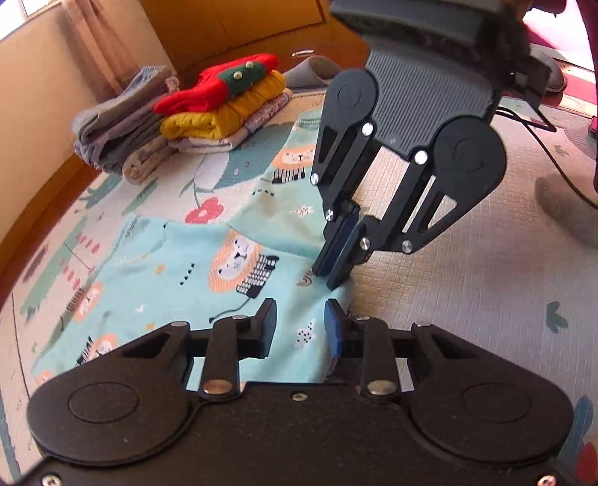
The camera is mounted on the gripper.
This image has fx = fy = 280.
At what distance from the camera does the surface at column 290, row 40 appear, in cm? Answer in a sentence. The camera is separated from the surface at column 290, row 40 by 104.7 cm.
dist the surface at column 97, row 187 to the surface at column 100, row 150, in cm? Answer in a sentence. The estimated distance from the surface at column 100, row 150 to the surface at column 97, row 187 is 31.9 cm.
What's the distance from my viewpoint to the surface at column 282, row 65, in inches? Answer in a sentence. The surface at column 282, row 65 lies at roughly 34.9 in from the camera.
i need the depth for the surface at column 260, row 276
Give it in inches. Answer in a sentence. The camera sees the surface at column 260, row 276 at a depth of 9.2 in.
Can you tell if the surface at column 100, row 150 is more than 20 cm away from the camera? yes
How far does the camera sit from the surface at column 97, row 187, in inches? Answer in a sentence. The camera is separated from the surface at column 97, row 187 by 26.4 in.
